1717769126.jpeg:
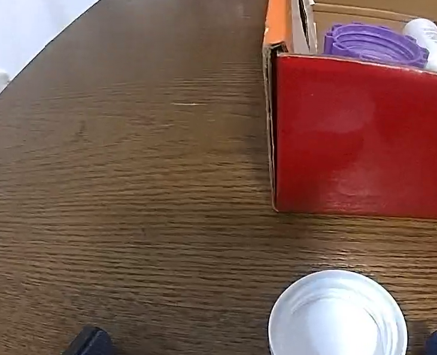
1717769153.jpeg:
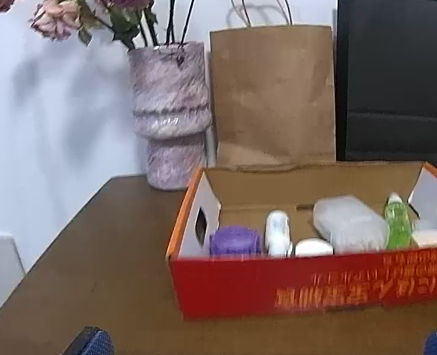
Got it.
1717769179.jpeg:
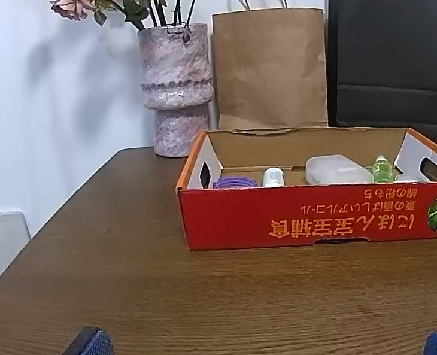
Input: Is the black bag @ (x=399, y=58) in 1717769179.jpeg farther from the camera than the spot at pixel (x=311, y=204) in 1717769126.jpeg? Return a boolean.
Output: True
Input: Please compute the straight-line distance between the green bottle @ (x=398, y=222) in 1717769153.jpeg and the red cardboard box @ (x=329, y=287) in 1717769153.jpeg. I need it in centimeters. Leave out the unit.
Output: 16.0
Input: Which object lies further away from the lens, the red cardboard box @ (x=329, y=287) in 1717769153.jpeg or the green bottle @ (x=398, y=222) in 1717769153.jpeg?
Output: green bottle
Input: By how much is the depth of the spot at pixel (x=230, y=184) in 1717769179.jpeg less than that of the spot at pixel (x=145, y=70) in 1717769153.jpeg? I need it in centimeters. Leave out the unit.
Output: 9.7
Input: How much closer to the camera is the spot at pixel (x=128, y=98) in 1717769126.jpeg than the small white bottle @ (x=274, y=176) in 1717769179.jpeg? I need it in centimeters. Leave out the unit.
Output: 26.2
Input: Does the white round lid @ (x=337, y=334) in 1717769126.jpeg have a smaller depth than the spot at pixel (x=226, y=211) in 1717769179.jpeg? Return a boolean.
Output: True
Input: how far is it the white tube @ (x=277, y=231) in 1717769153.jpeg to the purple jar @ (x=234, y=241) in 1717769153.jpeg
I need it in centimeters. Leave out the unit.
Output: 5.9
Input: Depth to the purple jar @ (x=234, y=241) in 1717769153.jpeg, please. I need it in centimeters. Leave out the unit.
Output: 37.4
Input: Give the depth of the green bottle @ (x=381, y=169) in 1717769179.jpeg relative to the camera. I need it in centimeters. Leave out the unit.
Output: 47.9
